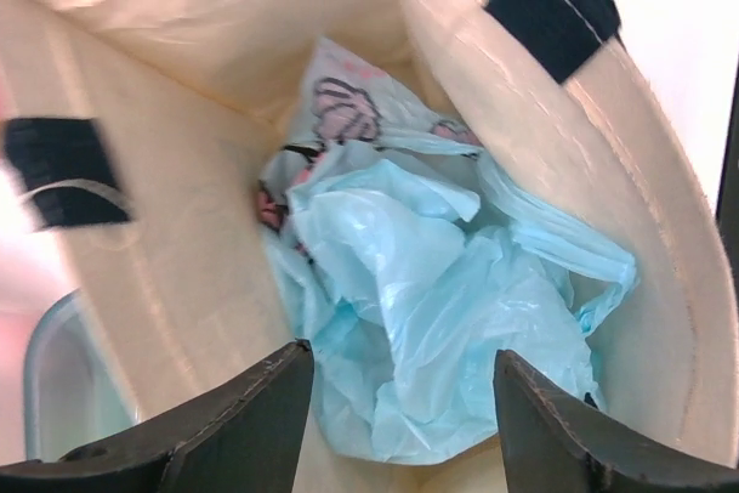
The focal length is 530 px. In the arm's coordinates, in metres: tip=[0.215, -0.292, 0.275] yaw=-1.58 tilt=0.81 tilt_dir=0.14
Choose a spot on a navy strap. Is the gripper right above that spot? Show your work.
Navy strap: at (55, 151)
Spot straight below the gripper: (440, 317)
Gap right in the image ≈ -0.115 m
Gap up in the image ≈ 0.062 m
Image right, in the arm's axes = (cos(yaw), sin(yaw)) = (cos(-1.58), sin(-1.58)) = (-0.009, -1.000)
Image up, in the arm's axes = (-sin(yaw), cos(yaw)) = (1.000, -0.009)
Move = gap right × image right + gap up × image up = -0.115 × (-0.009, -1.000) + 0.062 × (1.000, -0.009) = (0.063, 0.114) m
Target = tip + move = (0.215, -0.292) + (0.063, 0.114) = (0.278, -0.178) m
Distance to move = √(0.063² + 0.114²) = 0.130 m
Lined up (within 0.02 m)? 0.130 ≥ 0.02, so no
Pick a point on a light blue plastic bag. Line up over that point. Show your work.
Light blue plastic bag: at (422, 279)
Spot straight below the gripper: (440, 317)
Gap right in the image ≈ -0.008 m
Gap up in the image ≈ 0.017 m
Image right, in the arm's axes = (cos(yaw), sin(yaw)) = (cos(-1.58), sin(-1.58)) = (-0.009, -1.000)
Image up, in the arm's axes = (-sin(yaw), cos(yaw)) = (1.000, -0.009)
Move = gap right × image right + gap up × image up = -0.008 × (-0.009, -1.000) + 0.017 × (1.000, -0.009) = (0.017, 0.008) m
Target = tip + move = (0.215, -0.292) + (0.017, 0.008) = (0.232, -0.284) m
Distance to move = √(0.017² + 0.008²) = 0.019 m
Lined up to begin with (within 0.02 m)? 0.019 < 0.02, so yes
